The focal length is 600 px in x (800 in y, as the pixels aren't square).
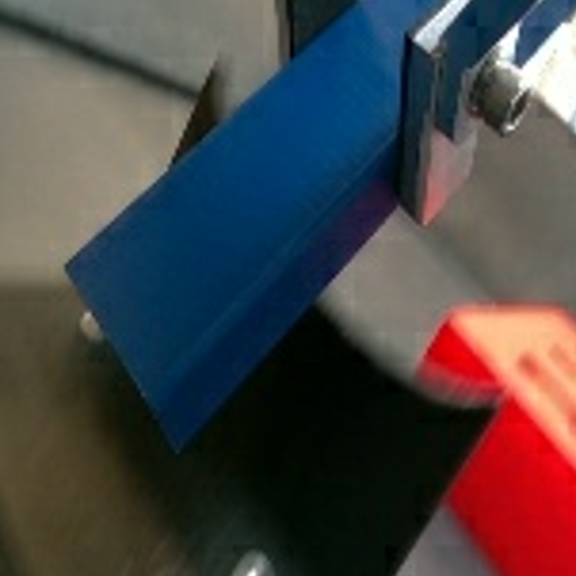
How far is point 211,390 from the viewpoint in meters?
0.12

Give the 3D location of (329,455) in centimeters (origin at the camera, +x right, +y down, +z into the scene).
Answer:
(1.2, 3.4, 16.6)

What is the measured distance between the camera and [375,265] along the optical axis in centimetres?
42.5

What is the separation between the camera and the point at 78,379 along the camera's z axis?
17.1cm

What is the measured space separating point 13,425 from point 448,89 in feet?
0.38

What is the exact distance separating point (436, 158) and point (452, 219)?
48.0 cm

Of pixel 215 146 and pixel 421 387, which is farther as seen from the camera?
pixel 421 387

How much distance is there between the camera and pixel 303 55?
0.14 metres

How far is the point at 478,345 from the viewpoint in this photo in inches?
9.99

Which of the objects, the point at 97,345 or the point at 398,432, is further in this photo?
the point at 97,345

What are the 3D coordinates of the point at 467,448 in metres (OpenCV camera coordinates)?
(0.044, 0.029, 0.145)

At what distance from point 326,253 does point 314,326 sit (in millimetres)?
48

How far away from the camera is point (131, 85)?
1.218ft

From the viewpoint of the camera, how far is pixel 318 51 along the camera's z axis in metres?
0.14

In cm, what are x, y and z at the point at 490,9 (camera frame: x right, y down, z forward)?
(3.7, -3.8, 10.3)

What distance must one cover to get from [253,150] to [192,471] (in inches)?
3.12

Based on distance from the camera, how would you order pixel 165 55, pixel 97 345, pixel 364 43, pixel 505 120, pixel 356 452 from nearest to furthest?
pixel 505 120, pixel 364 43, pixel 356 452, pixel 97 345, pixel 165 55

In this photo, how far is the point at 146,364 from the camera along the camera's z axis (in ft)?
0.36

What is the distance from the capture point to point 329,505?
0.17 metres

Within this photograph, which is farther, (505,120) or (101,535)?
(101,535)

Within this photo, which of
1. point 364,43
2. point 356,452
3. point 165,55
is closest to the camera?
point 364,43

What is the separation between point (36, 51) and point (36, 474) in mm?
230

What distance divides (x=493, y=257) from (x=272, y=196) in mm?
482
